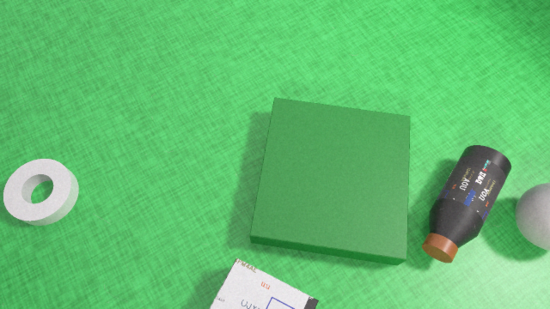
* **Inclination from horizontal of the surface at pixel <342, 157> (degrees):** 0
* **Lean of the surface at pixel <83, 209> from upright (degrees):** 90
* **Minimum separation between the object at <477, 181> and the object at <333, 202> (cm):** 1.7
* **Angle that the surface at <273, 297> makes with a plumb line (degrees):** 90
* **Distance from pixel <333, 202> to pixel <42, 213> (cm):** 28.9
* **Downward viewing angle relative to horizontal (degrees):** 66
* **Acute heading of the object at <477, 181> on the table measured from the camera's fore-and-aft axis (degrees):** 33
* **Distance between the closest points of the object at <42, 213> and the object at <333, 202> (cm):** 19.0
